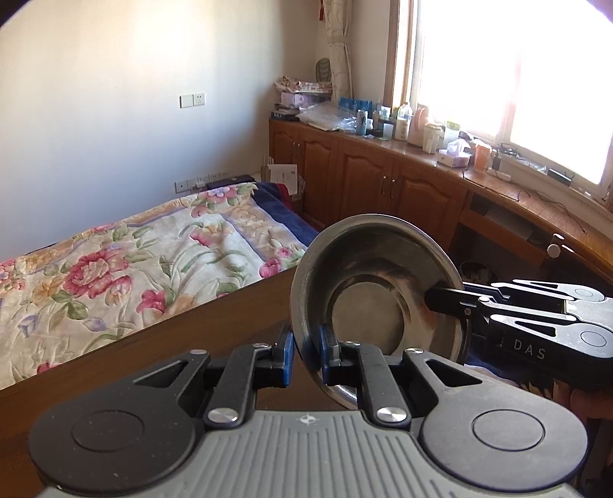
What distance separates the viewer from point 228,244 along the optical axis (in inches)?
36.48

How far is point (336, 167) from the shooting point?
1559 millimetres

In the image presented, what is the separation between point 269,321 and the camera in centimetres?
32.9

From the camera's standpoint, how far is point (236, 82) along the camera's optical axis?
1.624m

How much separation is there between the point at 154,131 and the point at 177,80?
0.360m

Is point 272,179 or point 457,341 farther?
point 272,179

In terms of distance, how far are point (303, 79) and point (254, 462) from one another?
2369 mm

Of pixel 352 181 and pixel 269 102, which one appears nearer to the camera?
pixel 352 181

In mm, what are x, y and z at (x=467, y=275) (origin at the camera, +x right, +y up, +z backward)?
(812, -51, -1309)

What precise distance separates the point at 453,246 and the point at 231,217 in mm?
938

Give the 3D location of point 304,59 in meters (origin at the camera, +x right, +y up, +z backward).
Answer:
(-0.041, 1.590, -1.787)

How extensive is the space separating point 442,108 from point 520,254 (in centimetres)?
102.6

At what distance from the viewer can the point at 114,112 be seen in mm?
1234

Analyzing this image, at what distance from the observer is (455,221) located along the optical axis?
1.072 metres

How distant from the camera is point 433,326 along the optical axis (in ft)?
0.611

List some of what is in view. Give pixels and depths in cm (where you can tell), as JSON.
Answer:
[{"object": "brown wooden table", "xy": [192, 345]}, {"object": "steel bowl", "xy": [368, 267], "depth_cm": 20.1}, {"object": "floral blanket", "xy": [134, 260], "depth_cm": 82.9}]

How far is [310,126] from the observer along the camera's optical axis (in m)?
1.637

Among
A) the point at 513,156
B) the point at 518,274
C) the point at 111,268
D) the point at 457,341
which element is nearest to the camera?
the point at 457,341
